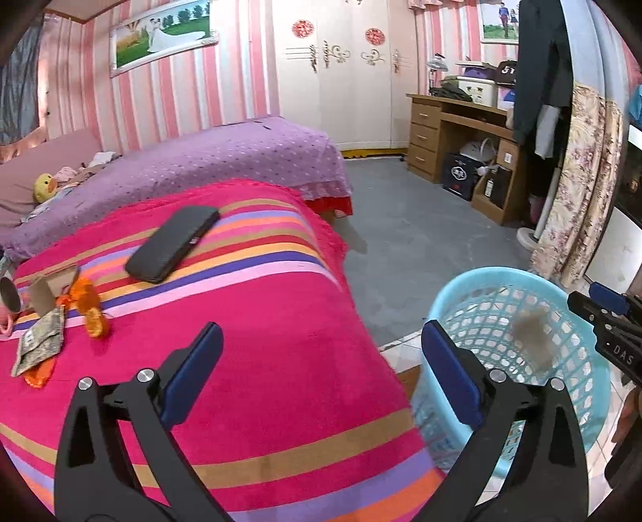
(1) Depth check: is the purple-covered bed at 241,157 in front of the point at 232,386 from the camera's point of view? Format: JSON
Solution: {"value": false}
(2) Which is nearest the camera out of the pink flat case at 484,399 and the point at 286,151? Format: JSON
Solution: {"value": null}
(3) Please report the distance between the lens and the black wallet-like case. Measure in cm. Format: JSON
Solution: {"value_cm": 27}
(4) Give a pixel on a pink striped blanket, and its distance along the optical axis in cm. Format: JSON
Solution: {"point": [261, 382], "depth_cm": 16}
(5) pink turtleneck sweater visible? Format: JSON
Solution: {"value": false}
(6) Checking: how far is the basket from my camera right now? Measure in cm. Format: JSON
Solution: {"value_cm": 25}
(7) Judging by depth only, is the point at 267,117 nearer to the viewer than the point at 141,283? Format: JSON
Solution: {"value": false}
